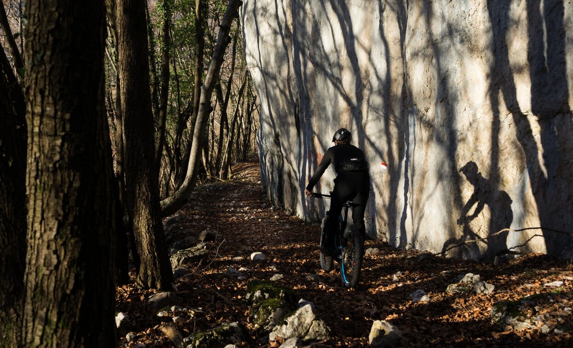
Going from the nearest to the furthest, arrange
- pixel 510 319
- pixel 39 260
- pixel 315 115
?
pixel 39 260, pixel 510 319, pixel 315 115

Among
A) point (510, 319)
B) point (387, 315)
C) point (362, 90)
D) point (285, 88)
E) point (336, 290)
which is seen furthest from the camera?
point (285, 88)

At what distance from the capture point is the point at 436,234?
648 cm

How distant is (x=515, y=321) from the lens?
11.9 feet

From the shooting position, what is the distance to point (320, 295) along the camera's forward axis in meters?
5.06

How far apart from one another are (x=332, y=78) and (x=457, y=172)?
15.3ft

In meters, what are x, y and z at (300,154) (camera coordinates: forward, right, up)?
(12.23, 0.42, 0.57)

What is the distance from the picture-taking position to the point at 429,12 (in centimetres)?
638

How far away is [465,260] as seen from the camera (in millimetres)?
5949

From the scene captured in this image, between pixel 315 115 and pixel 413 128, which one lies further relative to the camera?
pixel 315 115

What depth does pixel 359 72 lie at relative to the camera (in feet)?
28.4

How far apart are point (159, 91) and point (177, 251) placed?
10.1 meters

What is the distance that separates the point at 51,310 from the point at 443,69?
5.80 m

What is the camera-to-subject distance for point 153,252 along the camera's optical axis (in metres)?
4.64

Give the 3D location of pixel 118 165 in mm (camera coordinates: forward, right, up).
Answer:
(7559, -3075, 152)

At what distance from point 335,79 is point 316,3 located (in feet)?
6.97

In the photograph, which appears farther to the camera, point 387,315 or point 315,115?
point 315,115

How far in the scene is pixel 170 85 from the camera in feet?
58.1

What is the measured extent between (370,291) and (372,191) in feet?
11.3

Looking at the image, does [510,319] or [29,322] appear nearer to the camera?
[29,322]

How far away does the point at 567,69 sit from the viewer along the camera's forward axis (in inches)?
182

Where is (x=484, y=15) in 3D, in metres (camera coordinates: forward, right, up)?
(5.45, 2.62, 2.09)

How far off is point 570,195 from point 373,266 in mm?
2770
